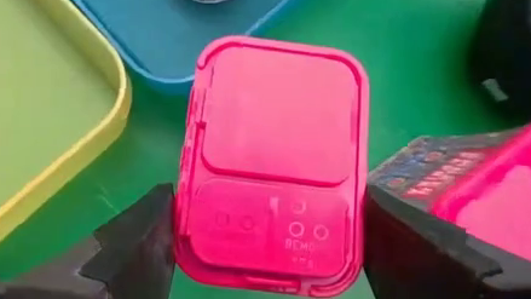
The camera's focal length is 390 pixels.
From the camera's view, which side of the lid seen at [529, 203] faces away from the magenta pack seen at [273, 179], left or right, so a sideways reach there won't hit the magenta pack seen at [273, 179]?
[1] right
[2] left
Answer: [1]
Cutting the photo along a vertical line between the lid seen at [529, 203] and the magenta pack seen at [273, 179], which half, right or left, would the lid seen at [529, 203] end up in?
[1] left
[2] right
Answer: [2]
